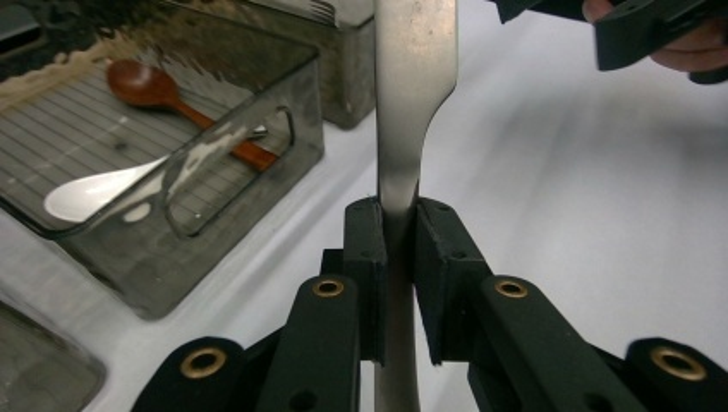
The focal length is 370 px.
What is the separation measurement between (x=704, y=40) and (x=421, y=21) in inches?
8.06

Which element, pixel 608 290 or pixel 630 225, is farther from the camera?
pixel 630 225

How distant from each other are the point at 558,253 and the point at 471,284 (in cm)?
16.6

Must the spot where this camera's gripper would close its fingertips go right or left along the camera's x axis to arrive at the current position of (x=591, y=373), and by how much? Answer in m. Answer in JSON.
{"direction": "right", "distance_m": 0.021}

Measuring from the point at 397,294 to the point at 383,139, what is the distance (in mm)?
41

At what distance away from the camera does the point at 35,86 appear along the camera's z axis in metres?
0.30

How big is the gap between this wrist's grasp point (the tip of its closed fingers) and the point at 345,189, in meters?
0.13

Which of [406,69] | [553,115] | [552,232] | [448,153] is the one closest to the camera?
[406,69]

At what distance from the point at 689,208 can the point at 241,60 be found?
0.30 m

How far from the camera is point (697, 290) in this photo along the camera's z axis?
0.20 m

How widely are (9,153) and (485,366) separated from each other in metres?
0.34

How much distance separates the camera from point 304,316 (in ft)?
0.20

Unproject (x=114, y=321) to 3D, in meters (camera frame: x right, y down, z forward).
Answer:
(-0.125, 0.058, 0.185)

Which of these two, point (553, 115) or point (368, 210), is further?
point (553, 115)

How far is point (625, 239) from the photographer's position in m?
0.22

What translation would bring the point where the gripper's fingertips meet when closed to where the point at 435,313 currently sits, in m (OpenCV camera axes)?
(0.005, 0.015, -0.035)

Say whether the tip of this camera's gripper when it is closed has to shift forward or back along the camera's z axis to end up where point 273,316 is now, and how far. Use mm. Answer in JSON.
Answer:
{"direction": "forward", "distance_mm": 75}

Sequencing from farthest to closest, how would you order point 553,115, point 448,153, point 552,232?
point 553,115 → point 448,153 → point 552,232

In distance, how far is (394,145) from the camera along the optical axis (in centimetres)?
9.7

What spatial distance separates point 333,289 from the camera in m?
0.07

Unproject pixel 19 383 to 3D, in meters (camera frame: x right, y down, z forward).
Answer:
(-0.121, 0.063, 0.131)

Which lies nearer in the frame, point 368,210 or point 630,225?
point 368,210

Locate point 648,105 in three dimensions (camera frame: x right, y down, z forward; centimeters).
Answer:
(23.2, -8.2, 30.2)

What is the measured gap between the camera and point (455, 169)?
255mm

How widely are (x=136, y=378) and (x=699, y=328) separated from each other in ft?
0.90

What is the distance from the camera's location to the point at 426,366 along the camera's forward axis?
17.4 centimetres

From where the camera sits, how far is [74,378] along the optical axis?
15.2 cm
